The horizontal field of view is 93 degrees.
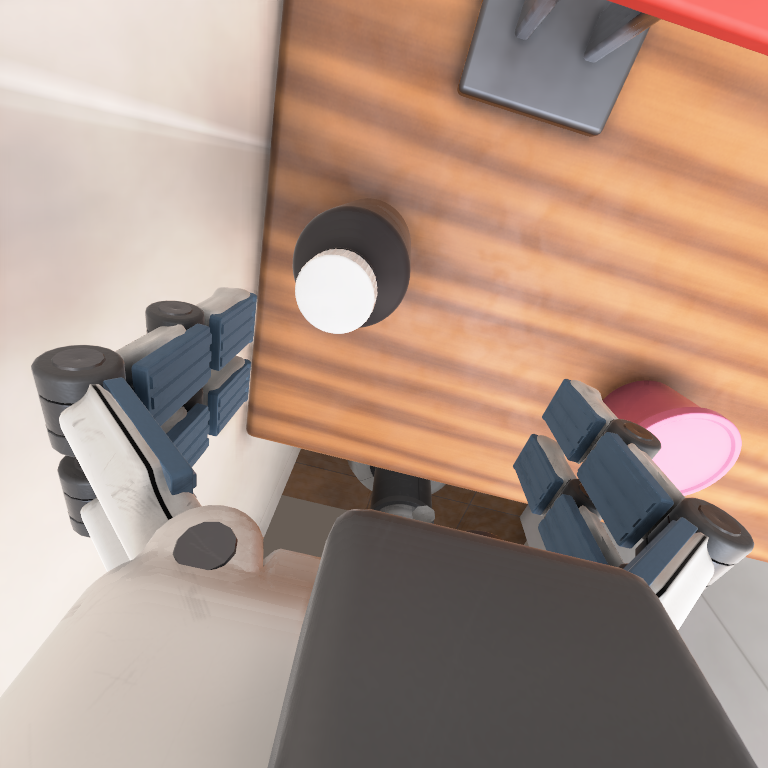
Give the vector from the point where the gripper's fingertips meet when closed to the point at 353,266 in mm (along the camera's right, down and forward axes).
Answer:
(-19, -54, 12)

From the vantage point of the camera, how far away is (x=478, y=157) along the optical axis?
27.3cm

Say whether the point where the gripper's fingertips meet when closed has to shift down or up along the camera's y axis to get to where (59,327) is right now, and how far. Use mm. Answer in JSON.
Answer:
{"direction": "up", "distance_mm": 23}

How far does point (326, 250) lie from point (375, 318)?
2.14 inches

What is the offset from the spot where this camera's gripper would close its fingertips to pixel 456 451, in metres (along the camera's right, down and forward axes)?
(0.075, 0.074, 0.259)

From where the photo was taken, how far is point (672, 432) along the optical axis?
29.9 centimetres

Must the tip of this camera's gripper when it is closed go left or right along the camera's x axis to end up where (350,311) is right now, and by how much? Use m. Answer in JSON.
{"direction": "left", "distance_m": 0.022}

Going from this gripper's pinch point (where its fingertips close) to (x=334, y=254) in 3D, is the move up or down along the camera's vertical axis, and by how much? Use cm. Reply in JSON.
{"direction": "up", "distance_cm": 5.9}

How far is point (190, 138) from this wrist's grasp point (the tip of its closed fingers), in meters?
0.168

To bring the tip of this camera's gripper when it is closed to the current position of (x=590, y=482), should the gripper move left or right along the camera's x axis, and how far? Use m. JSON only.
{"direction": "right", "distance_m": 0.058}

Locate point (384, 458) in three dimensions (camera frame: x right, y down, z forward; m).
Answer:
(0.001, 0.086, 0.421)

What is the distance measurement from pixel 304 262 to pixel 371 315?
47 mm

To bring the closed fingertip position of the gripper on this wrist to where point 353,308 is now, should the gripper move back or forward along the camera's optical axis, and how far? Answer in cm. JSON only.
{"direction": "forward", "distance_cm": 2.1}

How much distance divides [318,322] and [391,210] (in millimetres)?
131

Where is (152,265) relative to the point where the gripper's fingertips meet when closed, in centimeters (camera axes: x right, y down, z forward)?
(-12.1, -6.1, 3.2)

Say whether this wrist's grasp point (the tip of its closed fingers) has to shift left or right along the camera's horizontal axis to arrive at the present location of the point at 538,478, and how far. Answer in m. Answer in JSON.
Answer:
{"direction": "right", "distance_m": 0.055}

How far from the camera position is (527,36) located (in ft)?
0.728

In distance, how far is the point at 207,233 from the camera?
0.226 meters

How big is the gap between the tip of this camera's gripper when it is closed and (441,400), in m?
0.235

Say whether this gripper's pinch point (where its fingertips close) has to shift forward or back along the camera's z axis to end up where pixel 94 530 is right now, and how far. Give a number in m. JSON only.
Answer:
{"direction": "back", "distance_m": 0.067}
